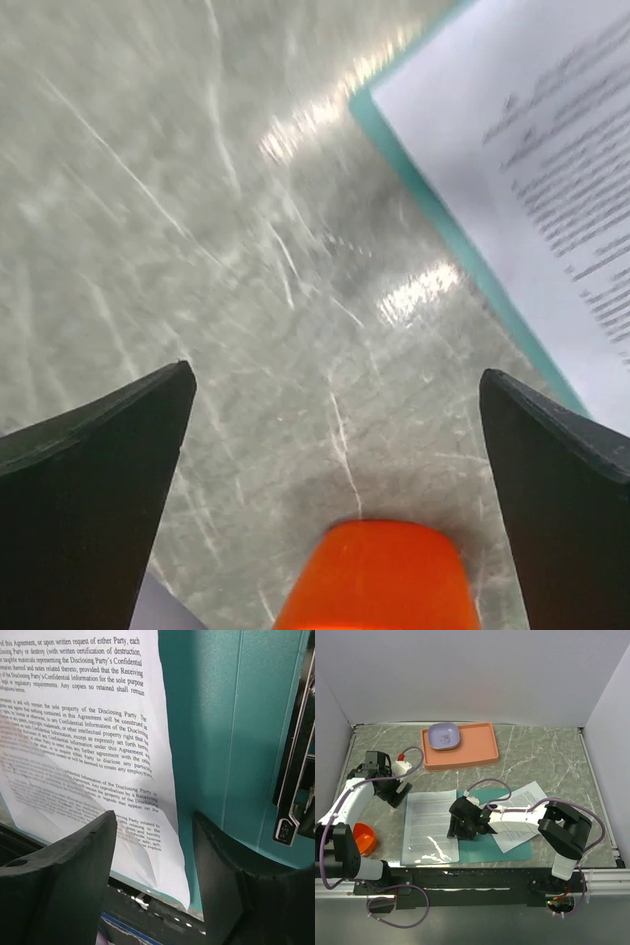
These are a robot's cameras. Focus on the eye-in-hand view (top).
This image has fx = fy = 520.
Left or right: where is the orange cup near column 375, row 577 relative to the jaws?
right
